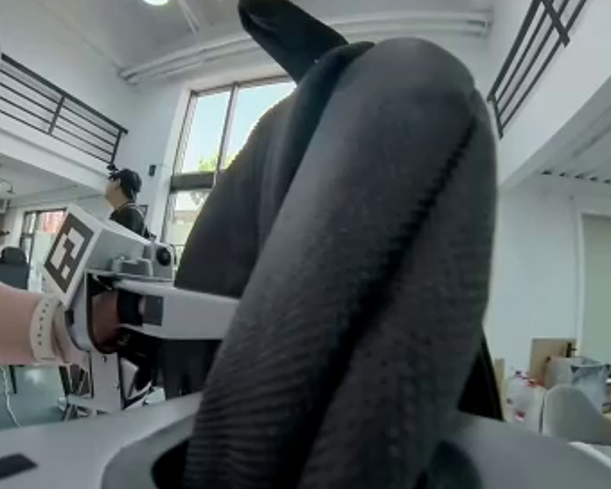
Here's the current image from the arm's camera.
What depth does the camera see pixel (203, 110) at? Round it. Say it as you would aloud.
Four hundred thirty-six centimetres.
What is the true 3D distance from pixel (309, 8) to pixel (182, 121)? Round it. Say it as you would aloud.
Two hundred eighty-two centimetres.
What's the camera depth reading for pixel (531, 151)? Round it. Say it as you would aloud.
One hundred eighty-eight centimetres.
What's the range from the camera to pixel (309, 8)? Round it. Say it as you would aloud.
Three hundred thirty-eight centimetres.
